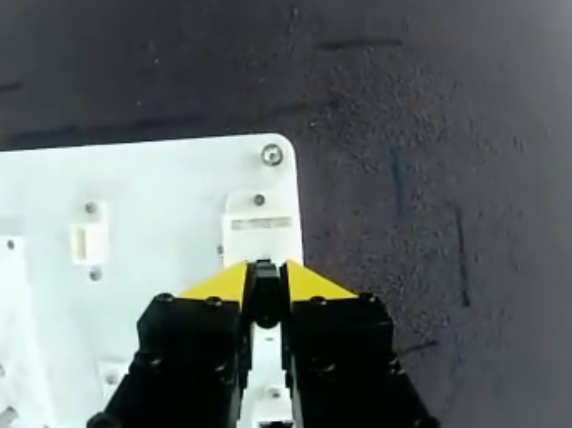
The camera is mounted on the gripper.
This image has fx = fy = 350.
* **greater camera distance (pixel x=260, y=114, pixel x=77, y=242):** pixel x=260, y=114
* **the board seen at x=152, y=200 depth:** 15 cm
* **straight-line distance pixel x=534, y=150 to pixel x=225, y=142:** 17 cm
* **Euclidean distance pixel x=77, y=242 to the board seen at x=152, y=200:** 4 cm
